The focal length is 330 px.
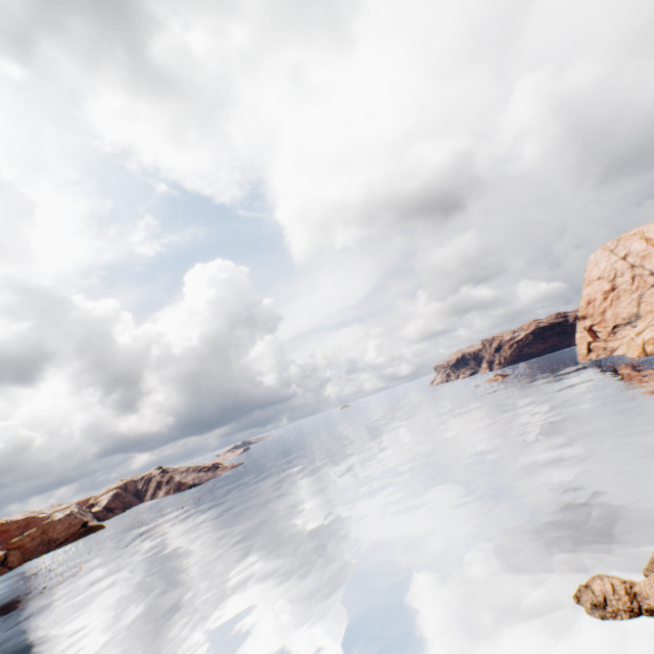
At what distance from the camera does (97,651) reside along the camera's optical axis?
25.5m

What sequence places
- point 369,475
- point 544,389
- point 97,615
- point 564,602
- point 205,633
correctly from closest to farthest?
point 564,602 → point 205,633 → point 97,615 → point 369,475 → point 544,389

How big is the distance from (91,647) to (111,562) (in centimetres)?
3055

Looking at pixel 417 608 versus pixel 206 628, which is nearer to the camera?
pixel 417 608

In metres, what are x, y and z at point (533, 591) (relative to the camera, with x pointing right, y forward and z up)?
(10.31, 16.30, -13.16)

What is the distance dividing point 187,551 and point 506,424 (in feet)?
159

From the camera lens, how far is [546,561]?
59.1ft

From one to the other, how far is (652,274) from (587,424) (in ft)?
229

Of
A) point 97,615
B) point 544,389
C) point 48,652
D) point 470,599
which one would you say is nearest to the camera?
point 470,599

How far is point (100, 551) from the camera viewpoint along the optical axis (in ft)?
205

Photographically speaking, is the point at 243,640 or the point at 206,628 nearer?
the point at 243,640

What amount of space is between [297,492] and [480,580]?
40245 millimetres

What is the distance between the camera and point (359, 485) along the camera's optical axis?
45062 mm

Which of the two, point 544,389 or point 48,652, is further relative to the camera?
point 544,389

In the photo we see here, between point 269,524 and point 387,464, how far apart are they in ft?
63.9

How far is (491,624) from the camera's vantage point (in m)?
15.2

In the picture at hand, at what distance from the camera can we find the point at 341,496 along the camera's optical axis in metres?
43.2

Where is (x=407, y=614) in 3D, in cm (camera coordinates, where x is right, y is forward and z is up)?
(436, 1777, -1563)

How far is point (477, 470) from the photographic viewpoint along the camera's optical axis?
35094 millimetres

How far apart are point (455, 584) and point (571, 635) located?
6.43 metres

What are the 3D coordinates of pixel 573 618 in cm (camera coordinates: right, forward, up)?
(1061, 1405, -1254)

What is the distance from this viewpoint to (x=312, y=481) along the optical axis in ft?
189

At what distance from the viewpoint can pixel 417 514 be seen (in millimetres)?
29594
